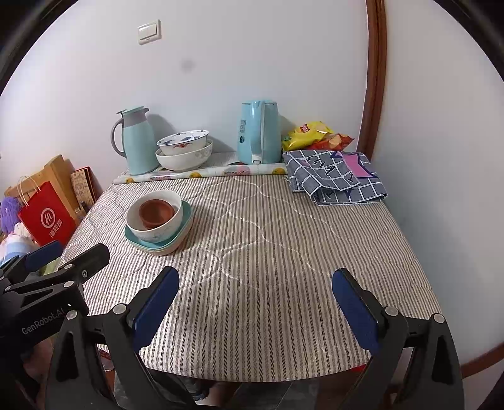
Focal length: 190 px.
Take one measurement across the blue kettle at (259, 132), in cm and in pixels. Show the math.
Real span ≈ 12.6 cm
Edges: (238, 132), (280, 132)
Span in the image = 280 - 238 = 42 px
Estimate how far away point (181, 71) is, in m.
0.505
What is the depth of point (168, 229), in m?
0.325
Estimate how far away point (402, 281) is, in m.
0.284
